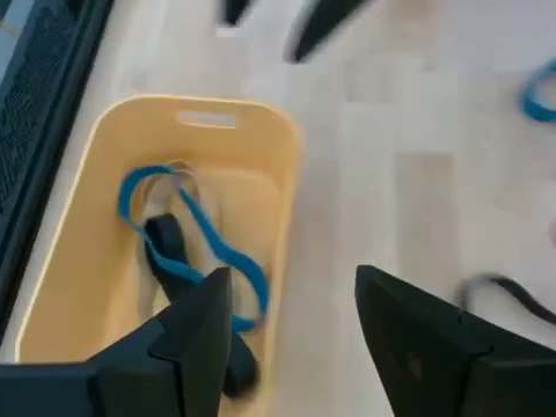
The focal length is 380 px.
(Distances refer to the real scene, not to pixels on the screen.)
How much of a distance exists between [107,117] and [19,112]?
589mm

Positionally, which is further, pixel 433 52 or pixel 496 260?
pixel 433 52

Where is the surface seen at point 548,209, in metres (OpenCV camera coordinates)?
(0.214, 0.001, 0.307)

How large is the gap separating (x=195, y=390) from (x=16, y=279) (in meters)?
0.29

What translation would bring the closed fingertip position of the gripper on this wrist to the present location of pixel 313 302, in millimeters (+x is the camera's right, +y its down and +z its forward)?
(22, 50, 173)

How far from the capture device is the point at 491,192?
12.35 inches

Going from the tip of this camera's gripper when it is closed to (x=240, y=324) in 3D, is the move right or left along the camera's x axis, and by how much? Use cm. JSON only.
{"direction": "left", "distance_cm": 2.9}

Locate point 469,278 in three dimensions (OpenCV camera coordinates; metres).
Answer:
(0.143, 0.053, 0.287)

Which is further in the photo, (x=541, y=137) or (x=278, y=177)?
(x=541, y=137)

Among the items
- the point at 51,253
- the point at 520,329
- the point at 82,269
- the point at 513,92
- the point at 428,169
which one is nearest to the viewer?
the point at 51,253

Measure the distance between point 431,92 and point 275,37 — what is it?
16.2cm

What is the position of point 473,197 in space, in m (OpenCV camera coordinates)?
(0.158, -0.009, 0.313)

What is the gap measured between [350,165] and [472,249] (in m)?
0.12

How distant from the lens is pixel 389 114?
0.34 meters

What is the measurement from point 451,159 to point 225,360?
0.29 meters

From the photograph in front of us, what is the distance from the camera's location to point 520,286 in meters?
0.28

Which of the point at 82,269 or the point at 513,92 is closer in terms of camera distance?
the point at 82,269

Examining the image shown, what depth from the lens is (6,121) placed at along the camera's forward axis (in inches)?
26.85

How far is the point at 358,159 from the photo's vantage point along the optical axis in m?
0.33

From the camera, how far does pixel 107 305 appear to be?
0.894ft

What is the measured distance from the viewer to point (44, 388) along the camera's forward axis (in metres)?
0.03

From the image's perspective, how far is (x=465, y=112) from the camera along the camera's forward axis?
0.34 metres

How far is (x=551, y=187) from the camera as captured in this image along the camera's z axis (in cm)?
31.5

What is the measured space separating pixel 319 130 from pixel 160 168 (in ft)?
0.47

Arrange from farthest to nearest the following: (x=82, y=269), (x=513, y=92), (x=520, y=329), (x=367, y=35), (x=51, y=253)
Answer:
1. (x=367, y=35)
2. (x=513, y=92)
3. (x=520, y=329)
4. (x=82, y=269)
5. (x=51, y=253)

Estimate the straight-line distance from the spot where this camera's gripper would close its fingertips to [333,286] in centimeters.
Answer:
18.5

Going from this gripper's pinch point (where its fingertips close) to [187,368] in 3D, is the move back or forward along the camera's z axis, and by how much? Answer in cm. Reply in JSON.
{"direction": "back", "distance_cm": 4.8}
